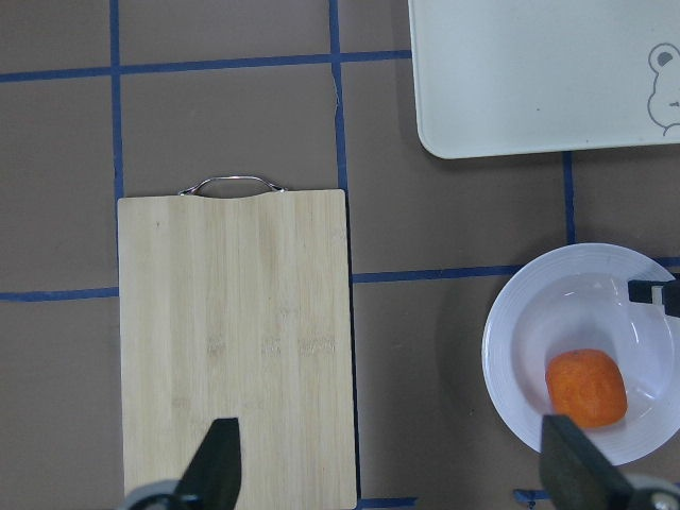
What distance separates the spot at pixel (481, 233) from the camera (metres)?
0.54 metres.
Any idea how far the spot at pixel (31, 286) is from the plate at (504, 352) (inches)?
That's roughly 20 inches.
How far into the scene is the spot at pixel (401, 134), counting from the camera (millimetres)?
539 millimetres from the camera.
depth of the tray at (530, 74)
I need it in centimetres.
I'd say 53 centimetres.
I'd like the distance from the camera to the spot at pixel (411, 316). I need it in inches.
Approximately 21 inches.
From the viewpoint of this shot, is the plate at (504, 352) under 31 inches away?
yep
